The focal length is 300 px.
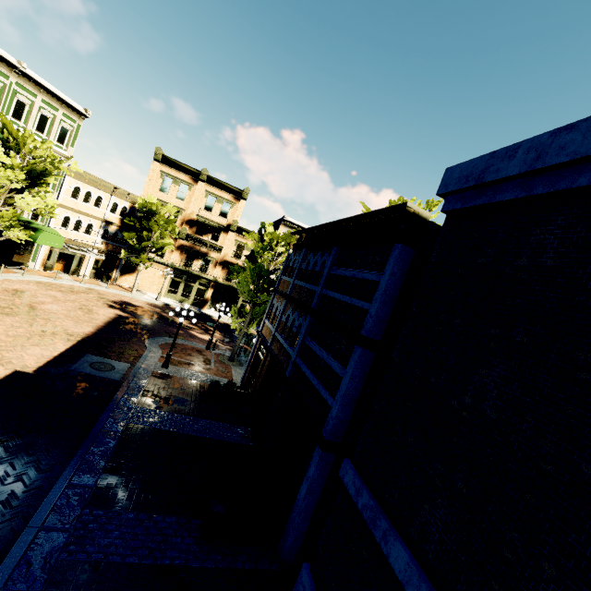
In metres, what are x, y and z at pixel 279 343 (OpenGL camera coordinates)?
(-0.77, -2.32, -14.13)

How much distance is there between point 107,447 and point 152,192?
30.2 metres

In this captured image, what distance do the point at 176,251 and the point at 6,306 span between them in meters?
18.2

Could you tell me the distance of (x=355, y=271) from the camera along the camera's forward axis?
9406 mm

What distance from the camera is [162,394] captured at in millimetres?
13492

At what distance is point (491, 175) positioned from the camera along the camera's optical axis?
5352 mm

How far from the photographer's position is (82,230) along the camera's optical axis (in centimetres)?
2816

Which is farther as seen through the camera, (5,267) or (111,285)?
(111,285)

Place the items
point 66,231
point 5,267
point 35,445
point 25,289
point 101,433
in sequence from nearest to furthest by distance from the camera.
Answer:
1. point 35,445
2. point 101,433
3. point 25,289
4. point 5,267
5. point 66,231

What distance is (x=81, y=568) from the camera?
5957 mm

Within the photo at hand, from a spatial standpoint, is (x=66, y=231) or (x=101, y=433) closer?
(x=101, y=433)

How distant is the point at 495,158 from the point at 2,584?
1172 centimetres

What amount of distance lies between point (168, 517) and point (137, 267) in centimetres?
3077

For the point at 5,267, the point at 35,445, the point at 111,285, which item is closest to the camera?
the point at 35,445

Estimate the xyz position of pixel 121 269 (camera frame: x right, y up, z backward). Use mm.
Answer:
(-19237, 2908, -32656)

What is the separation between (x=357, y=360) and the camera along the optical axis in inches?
294

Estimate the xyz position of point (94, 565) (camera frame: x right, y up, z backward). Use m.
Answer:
(-4.14, -5.56, -6.09)

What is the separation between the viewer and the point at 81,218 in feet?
91.0

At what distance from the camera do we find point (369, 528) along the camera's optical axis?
5.57 m

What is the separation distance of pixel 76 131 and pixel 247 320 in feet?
73.7

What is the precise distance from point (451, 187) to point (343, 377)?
523 centimetres

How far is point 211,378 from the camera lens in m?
17.2

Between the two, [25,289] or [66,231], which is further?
[66,231]
